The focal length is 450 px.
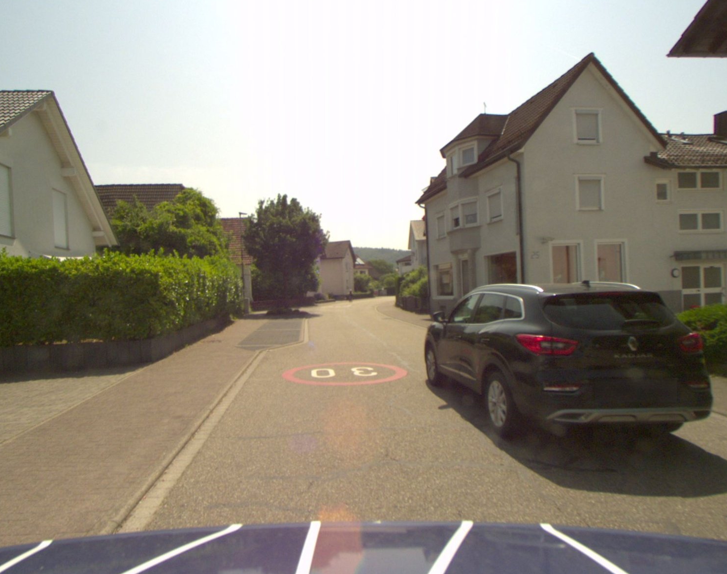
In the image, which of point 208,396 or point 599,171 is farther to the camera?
point 599,171

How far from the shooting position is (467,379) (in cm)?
553

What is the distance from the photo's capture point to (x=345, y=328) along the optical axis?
62.8 ft

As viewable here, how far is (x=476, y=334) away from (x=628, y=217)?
15317 millimetres

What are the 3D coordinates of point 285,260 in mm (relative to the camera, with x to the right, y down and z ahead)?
(-5403, -1739, 29570)

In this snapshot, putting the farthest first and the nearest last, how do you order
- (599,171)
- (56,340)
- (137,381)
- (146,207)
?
(146,207) → (599,171) → (56,340) → (137,381)

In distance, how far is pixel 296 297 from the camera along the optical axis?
5382 centimetres

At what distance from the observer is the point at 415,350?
12.1 meters

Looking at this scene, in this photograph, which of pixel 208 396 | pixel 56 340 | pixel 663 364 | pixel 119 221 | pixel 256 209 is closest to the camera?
pixel 663 364

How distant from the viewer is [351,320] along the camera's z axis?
2387cm

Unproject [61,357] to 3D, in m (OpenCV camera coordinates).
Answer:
(-6.96, 1.61, 9.53)

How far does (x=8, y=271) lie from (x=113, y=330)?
2632mm

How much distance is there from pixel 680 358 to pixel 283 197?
29729 millimetres

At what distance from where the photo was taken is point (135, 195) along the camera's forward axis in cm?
2831

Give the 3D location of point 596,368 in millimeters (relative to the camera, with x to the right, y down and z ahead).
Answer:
(1662, 600, 3460)

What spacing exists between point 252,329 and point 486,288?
10.6 meters

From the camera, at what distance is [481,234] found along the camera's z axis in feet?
68.0

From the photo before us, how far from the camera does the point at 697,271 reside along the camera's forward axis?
759 inches

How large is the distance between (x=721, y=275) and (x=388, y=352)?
15790 millimetres

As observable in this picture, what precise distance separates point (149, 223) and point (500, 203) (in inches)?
660

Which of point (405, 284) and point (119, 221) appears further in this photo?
point (405, 284)

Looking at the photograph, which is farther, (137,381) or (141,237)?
(141,237)

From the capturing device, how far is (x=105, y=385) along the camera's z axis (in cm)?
794
